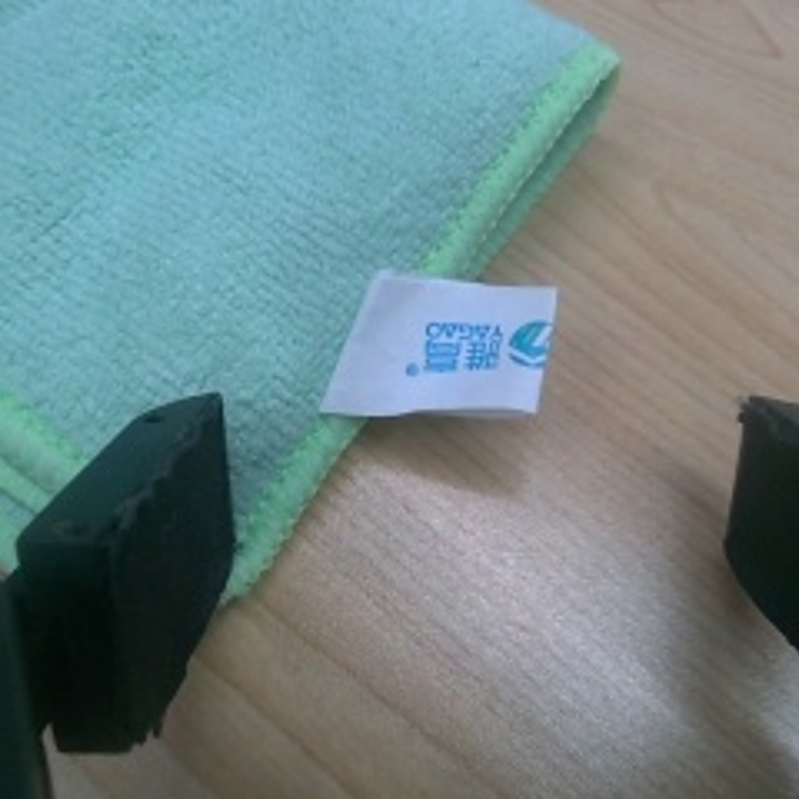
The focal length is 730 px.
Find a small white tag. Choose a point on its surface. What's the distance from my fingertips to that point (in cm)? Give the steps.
Where the fingertips would meet: at (475, 441), depth ≈ 11.2 cm
Small white tag: at (447, 347), depth ≈ 9.5 cm
Ahead = object depth - fingertip depth = 9.5 - 11.2 = -1.7 cm
Right of the fingertips ≈ -0.5 cm
Down from the fingertips ≈ -1.3 cm
Straight-line distance = √(ahead² + right² + down²) = √((-1.7)² + (-0.5)² + (-1.3)²) = 2.2 cm
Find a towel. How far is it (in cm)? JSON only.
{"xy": [131, 181], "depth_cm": 11.1}
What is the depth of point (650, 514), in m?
0.108
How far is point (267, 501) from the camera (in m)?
0.100
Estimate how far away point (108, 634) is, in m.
0.062
